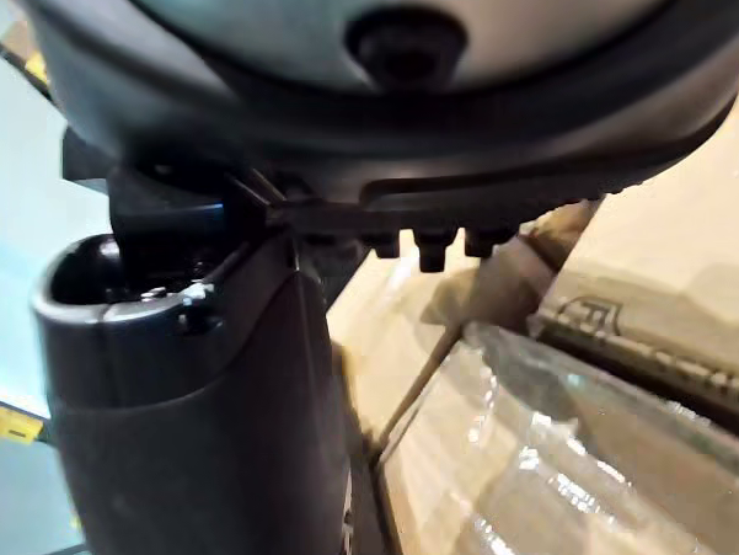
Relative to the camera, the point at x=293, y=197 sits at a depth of 0.06 m.
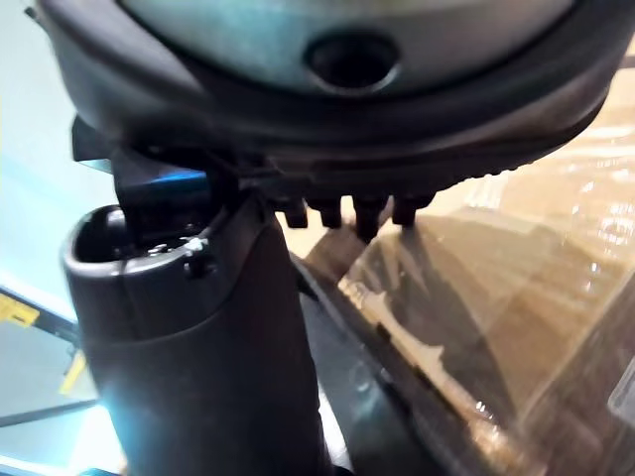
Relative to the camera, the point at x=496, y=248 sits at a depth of 0.12 m.
